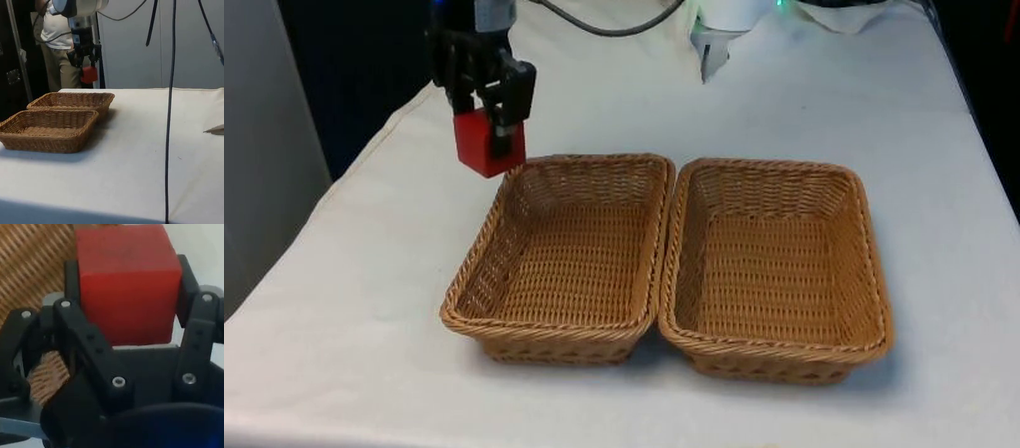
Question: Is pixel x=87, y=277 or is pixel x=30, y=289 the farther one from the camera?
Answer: pixel x=30, y=289

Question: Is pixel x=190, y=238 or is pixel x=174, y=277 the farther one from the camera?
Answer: pixel x=190, y=238

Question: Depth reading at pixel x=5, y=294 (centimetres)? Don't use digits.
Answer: thirty-nine centimetres

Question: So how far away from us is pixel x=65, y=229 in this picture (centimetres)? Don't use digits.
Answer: thirty-seven centimetres

